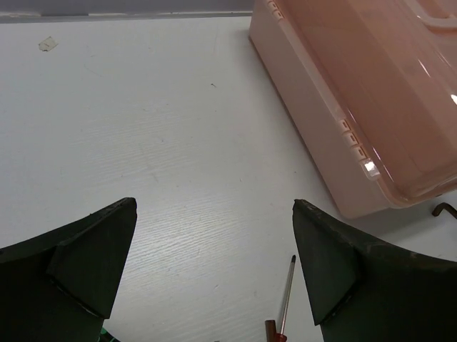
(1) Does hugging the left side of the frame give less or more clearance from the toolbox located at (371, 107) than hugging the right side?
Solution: more
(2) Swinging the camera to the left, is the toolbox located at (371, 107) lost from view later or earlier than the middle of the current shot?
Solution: earlier
